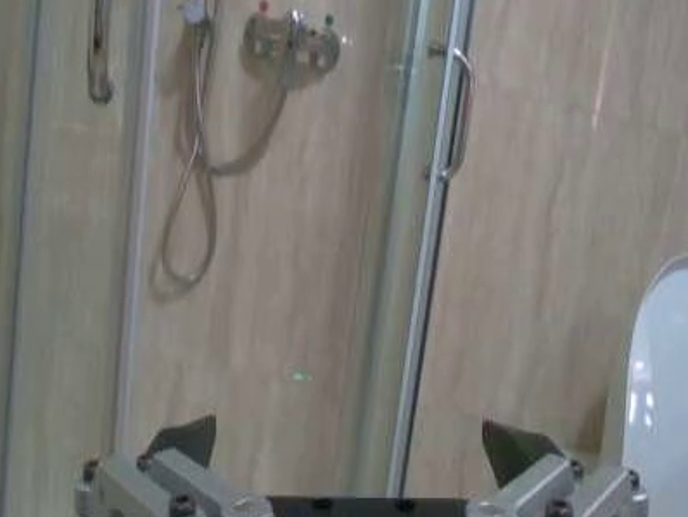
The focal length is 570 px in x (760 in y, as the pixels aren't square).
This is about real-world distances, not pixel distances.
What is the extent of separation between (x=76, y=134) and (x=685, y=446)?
137.1cm

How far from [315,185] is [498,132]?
0.448 metres

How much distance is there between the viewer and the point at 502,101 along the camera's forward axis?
1.347 m

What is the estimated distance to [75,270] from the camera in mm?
1241

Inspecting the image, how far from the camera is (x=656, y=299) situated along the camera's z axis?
117.5 centimetres

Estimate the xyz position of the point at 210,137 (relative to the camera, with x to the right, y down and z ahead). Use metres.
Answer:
(-0.298, -0.205, 1.255)

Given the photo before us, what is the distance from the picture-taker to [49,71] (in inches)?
47.15

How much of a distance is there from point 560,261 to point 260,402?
773 millimetres

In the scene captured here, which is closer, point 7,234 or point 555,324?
point 7,234

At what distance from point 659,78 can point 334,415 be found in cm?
100.0

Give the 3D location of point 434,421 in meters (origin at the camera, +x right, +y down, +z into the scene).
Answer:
(0.224, 0.297, 1.394)

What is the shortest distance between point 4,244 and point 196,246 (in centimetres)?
41.2

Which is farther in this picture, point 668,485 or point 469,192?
point 469,192

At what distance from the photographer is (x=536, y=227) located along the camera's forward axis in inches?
54.56

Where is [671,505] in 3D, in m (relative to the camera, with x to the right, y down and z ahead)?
(0.663, 0.374, 1.163)

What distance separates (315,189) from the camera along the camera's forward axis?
129.9 cm

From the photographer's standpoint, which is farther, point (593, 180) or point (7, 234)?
point (593, 180)

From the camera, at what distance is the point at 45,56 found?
119.0 centimetres

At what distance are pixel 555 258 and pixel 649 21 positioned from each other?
18.93 inches

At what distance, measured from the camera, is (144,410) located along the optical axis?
4.228 feet

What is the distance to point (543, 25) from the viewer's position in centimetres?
134.4
